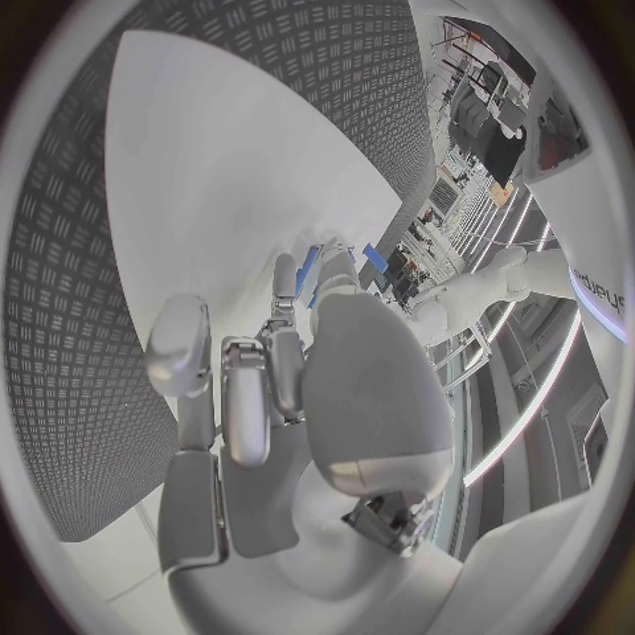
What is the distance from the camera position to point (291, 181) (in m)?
0.091

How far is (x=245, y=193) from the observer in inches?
2.95

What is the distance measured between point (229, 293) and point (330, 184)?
0.306 ft

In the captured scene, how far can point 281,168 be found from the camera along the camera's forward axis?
80 mm

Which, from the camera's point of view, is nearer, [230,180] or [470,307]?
[230,180]

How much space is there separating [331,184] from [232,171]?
3.11 inches

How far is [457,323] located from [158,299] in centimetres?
51.5

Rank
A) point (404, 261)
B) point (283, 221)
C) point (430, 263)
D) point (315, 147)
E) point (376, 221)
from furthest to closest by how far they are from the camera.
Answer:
point (404, 261) > point (430, 263) > point (376, 221) > point (283, 221) > point (315, 147)

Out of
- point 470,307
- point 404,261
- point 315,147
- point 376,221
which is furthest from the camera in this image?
point 404,261

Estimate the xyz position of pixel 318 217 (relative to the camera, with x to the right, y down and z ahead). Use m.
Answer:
(0.005, -0.062, 0.131)

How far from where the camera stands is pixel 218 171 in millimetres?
58

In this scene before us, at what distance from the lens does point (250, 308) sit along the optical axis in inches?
5.35

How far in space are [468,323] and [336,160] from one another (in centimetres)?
44.6

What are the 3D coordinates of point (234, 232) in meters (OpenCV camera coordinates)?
(-0.040, -0.035, 0.084)

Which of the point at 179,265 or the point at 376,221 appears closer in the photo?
the point at 179,265

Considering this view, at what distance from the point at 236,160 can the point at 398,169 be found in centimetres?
22.3

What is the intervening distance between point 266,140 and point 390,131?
13.3cm

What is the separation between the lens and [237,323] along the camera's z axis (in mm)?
133

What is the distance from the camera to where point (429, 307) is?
0.363 metres

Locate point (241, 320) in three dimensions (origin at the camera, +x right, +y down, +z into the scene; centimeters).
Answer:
(-5.5, 0.3, 13.5)

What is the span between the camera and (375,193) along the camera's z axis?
180 mm

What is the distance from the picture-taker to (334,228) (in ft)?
0.521

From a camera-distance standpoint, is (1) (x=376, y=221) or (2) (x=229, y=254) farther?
(1) (x=376, y=221)
